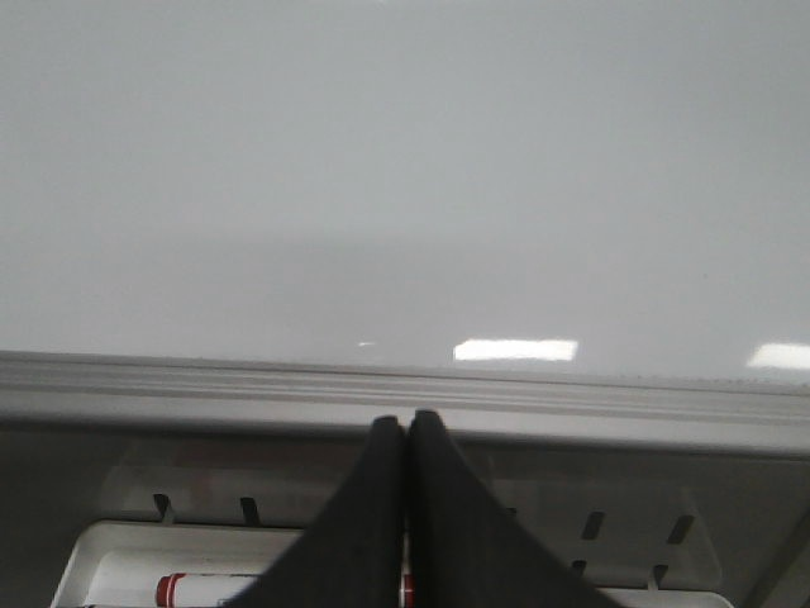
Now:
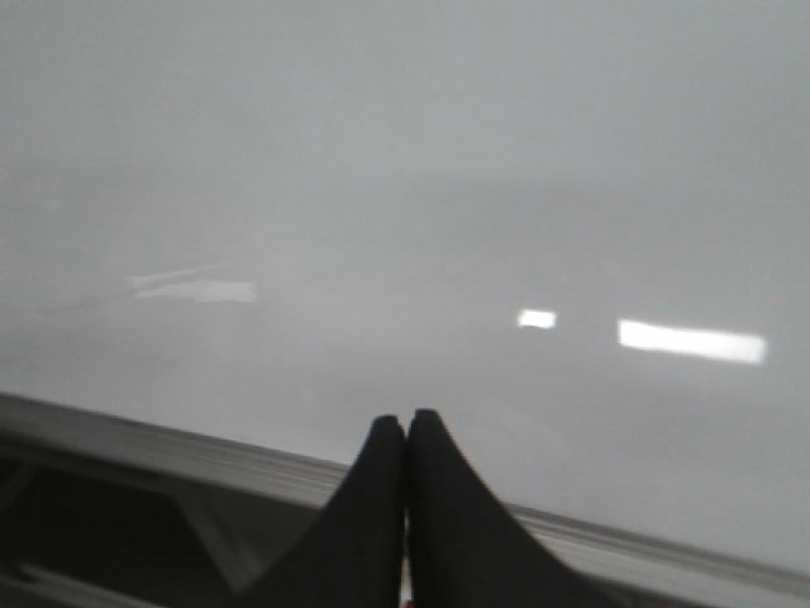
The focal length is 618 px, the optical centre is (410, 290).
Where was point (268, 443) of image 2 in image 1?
out of view
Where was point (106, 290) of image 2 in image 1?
out of view
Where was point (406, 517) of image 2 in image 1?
on the gripper
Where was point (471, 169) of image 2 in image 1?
out of view
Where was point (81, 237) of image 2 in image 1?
out of view
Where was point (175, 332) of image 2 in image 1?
out of view
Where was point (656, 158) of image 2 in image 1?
out of view
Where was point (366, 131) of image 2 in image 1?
out of view
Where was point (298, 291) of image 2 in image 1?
out of view
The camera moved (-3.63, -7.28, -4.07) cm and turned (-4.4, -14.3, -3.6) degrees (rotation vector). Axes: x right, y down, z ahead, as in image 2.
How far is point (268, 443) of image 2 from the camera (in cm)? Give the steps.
In image 1: out of view, so can't triangulate
Depth by eye ≈ 26.8 cm
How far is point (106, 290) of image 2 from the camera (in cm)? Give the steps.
In image 1: out of view, so can't triangulate
Depth by eye ≈ 28.3 cm
